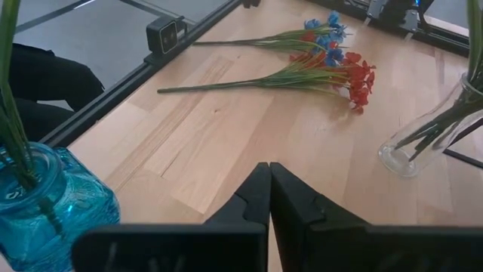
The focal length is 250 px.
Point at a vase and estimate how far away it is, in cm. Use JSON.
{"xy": [419, 142], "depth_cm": 32.3}
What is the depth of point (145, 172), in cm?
28.8
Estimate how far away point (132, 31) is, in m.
1.802
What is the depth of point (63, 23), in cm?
175.1
